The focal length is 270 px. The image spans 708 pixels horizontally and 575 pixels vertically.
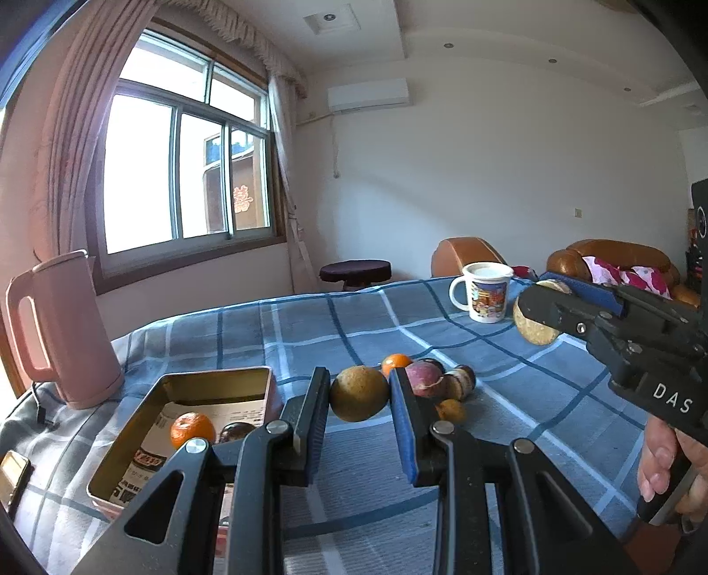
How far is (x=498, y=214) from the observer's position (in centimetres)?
226.6

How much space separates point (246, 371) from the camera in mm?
282

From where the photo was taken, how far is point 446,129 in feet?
6.96

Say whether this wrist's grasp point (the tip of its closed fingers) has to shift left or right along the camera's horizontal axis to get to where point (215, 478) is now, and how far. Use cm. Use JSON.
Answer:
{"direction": "left", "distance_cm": 4.2}

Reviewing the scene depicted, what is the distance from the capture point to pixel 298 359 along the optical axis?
15.05 inches

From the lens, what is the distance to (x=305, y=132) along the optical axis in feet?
7.89

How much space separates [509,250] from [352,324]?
2.47 m

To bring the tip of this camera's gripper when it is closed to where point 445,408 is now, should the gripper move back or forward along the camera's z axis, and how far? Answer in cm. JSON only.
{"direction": "forward", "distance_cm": 10.4}

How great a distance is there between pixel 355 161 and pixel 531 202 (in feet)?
5.91

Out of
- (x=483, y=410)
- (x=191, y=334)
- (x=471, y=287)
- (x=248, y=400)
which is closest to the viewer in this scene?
(x=483, y=410)

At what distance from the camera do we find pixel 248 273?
190.6 cm

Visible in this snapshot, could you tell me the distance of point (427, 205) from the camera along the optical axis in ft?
7.90

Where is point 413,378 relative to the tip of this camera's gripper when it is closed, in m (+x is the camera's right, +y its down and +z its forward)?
(0.056, 0.037, 0.124)

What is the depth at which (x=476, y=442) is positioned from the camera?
0.226ft

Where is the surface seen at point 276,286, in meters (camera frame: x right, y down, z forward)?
(-0.704, -0.162, 2.334)

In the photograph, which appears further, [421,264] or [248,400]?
[421,264]

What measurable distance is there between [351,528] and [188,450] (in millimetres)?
142

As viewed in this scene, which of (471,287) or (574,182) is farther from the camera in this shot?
(574,182)

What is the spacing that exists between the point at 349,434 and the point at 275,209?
2.44 meters

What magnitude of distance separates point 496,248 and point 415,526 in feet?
8.83

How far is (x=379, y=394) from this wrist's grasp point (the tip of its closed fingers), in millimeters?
24

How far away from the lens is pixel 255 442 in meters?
0.07

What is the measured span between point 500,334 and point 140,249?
1.48 m

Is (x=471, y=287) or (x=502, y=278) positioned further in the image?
(x=471, y=287)

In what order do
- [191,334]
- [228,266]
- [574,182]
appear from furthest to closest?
[574,182]
[228,266]
[191,334]

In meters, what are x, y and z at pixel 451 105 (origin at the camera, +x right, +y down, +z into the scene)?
(0.929, -1.957, 2.022)

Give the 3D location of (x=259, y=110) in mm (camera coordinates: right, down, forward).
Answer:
(-942, -1877, 2014)
